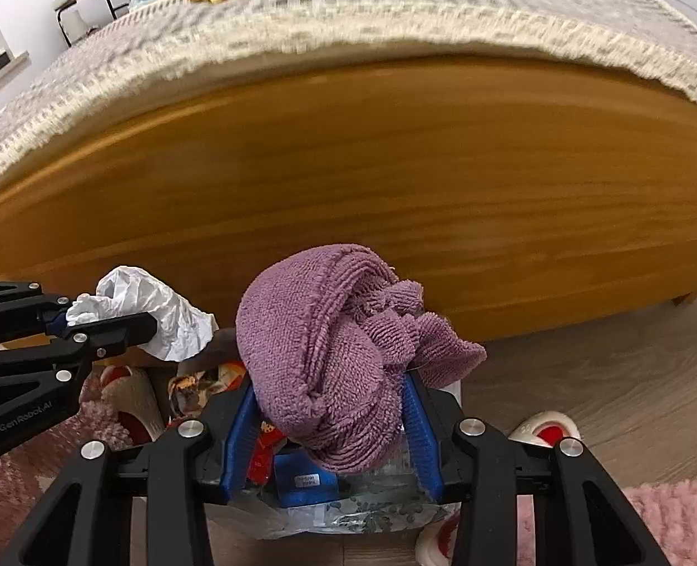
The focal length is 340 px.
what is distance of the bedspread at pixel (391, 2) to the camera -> The bedspread at pixel (391, 2) lies at roughly 126 mm from the camera.
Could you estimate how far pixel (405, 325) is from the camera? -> From the viewpoint of this photo, pixel (405, 325) is 109 mm away.
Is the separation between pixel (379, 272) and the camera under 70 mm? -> No
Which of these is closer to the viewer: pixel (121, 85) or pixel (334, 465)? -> Of pixel (121, 85) and pixel (334, 465), the shallower in depth is pixel (334, 465).
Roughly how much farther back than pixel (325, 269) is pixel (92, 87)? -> Subtracting the depth of pixel (325, 269) from that of pixel (92, 87) gives 37 mm.
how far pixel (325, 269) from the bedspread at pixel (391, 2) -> The actual distance between pixel (325, 269) and the bedspread at pixel (391, 2) is close to 139 mm.
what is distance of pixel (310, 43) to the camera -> From the lens, pixel (310, 43) is about 127 mm away.
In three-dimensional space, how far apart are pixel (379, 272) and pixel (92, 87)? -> The distance from pixel (379, 272) to pixel (92, 87) is 203 mm.
